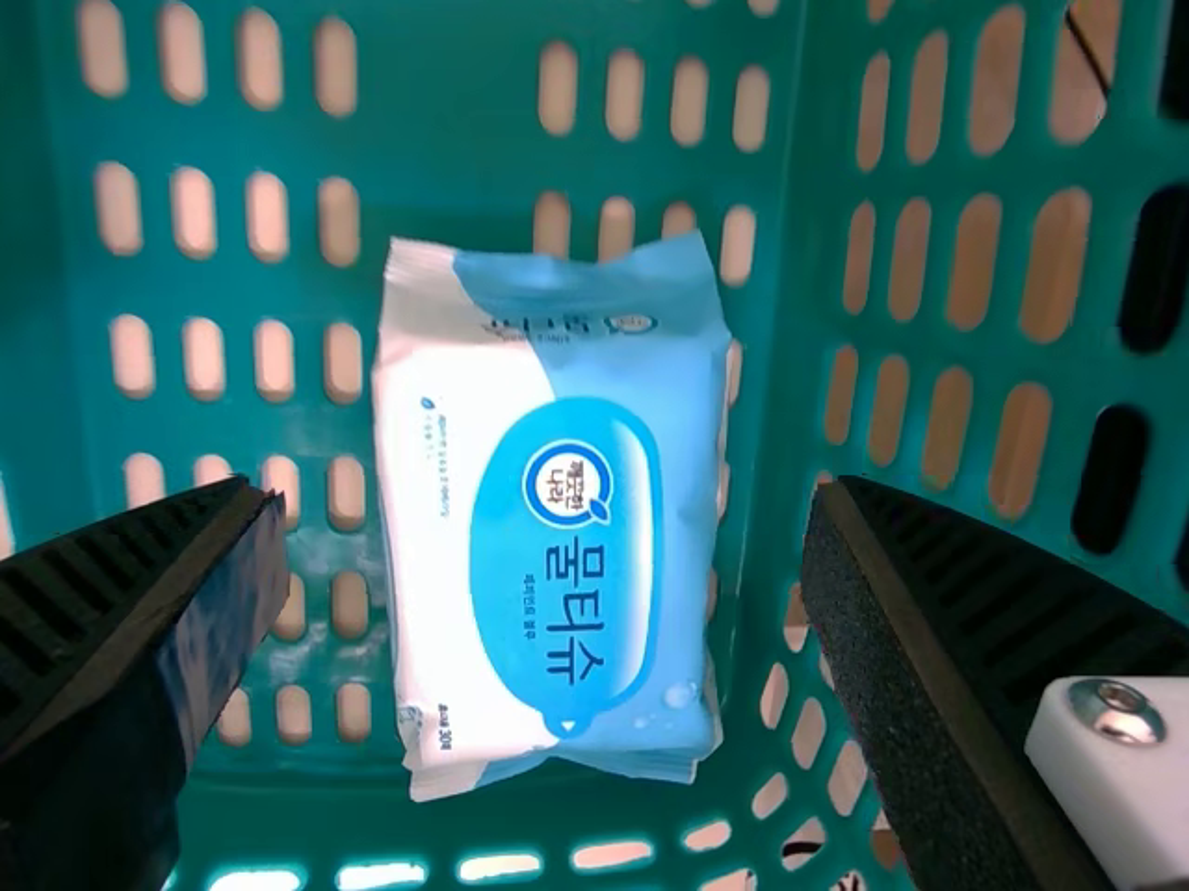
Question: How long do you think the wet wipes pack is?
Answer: 5.0 in

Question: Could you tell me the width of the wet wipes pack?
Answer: 3.1 in

